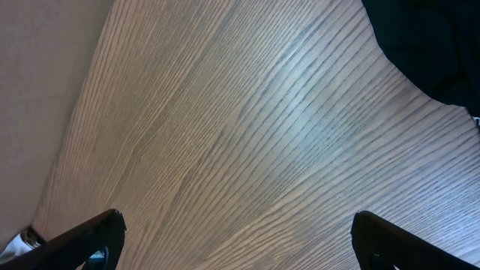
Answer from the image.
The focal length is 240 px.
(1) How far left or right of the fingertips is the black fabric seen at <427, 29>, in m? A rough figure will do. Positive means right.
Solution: 0.17
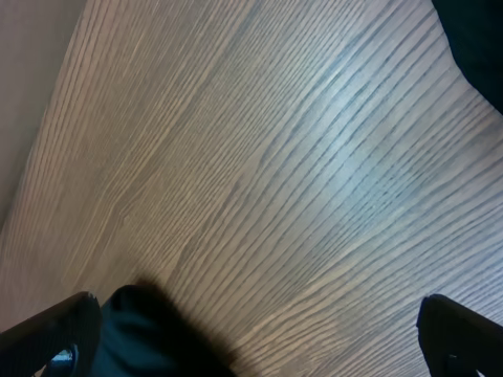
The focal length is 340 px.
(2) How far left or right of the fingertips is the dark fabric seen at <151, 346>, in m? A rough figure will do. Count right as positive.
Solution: -0.12
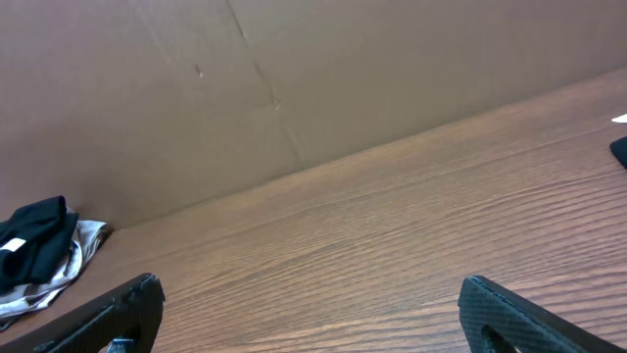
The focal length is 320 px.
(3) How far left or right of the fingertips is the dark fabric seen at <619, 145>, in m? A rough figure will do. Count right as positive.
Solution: 0.35
